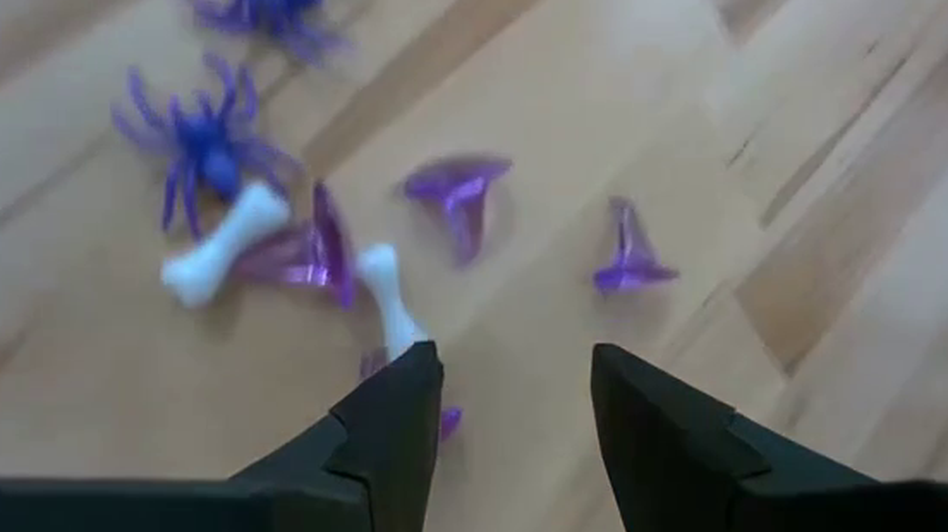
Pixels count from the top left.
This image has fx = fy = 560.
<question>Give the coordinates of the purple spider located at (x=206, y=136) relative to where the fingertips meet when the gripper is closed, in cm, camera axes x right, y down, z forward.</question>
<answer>(-5.8, -4.4, -0.9)</answer>
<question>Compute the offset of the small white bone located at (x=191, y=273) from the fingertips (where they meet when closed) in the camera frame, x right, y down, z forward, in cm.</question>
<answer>(-6.1, -1.9, -0.9)</answer>
